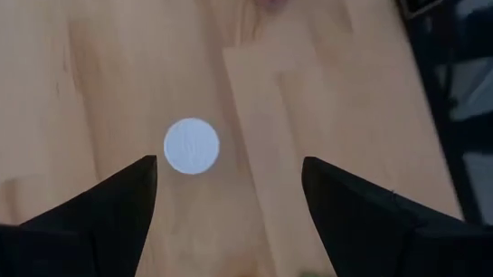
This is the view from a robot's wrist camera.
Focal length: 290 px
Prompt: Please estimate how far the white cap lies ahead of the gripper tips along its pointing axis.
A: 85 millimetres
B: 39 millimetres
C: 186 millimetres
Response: A

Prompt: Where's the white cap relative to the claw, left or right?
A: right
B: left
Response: B

